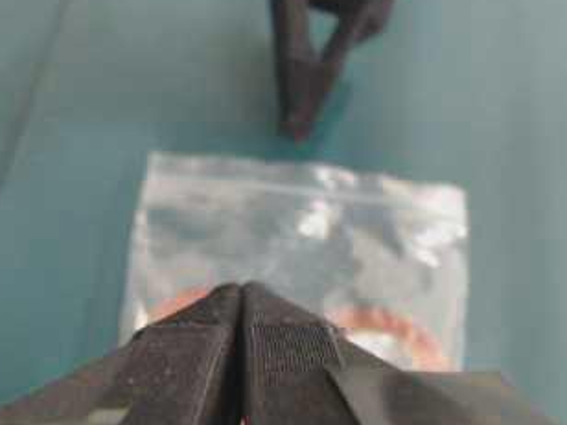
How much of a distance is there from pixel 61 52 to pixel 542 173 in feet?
0.833

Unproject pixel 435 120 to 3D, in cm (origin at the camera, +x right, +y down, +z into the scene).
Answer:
(7.7, -4.7, 60.0)

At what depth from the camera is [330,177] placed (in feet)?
1.817

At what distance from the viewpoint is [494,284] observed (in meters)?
0.516

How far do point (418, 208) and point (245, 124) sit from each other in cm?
10.0

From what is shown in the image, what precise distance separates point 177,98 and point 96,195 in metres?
0.084

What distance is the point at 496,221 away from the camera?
547 mm

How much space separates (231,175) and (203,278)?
0.224 ft

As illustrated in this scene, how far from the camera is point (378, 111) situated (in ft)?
1.974

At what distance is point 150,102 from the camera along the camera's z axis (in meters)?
0.590

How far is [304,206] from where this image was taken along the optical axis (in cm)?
53.6

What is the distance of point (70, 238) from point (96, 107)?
95 mm

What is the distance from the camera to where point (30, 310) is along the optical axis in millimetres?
480

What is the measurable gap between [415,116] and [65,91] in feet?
0.582

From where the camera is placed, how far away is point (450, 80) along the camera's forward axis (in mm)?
627

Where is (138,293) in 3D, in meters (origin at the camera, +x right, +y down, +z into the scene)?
(-0.060, 0.034, 0.488)

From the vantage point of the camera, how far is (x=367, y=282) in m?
0.506

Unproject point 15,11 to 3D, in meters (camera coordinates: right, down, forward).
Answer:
(-0.146, -0.109, 0.643)
